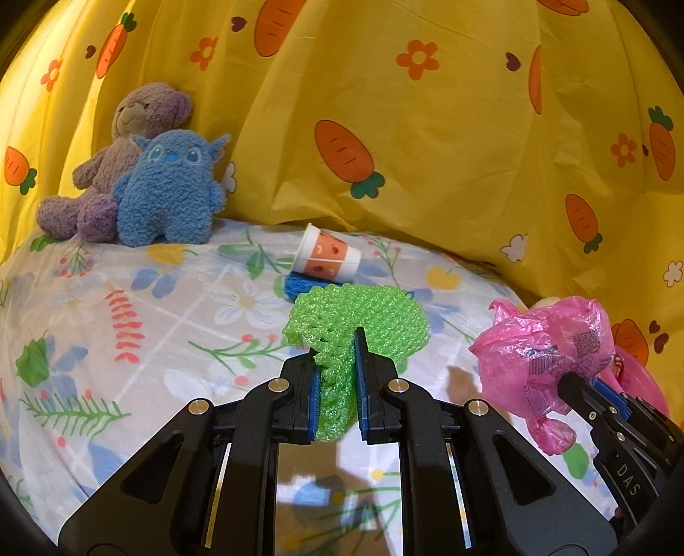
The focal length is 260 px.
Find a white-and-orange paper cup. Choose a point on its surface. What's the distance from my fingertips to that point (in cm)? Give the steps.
Where the fingertips would meet: pixel (338, 340), depth ≈ 13.1 cm
White-and-orange paper cup: pixel (327, 259), depth ≈ 33.5 cm
Forward = object depth - fingertip depth = 33.5 - 13.1 = 20.4 cm
Right of the fingertips ≈ -1.4 cm
Down from the fingertips ≈ -5.2 cm
Straight-line distance = √(forward² + right² + down²) = √(20.4² + (-1.4)² + (-5.2)²) = 21.1 cm
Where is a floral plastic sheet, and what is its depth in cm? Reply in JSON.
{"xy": [128, 274], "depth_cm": 26.7}
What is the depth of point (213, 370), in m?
0.20
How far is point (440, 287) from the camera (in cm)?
41.3
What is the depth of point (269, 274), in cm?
35.0
